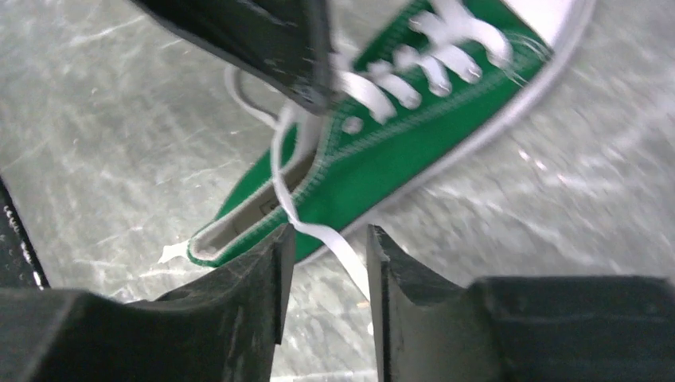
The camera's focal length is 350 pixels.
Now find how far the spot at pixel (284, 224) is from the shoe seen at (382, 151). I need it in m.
Somewhere around 0.065 m.
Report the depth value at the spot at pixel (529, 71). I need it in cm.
Close to 18.0 cm.
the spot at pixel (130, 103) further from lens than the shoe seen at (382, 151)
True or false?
True.
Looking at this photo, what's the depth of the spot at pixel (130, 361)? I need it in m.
Estimated at 0.047 m.
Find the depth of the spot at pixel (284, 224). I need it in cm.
About 16.5 cm from the camera.
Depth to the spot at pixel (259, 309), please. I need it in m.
About 0.104 m.
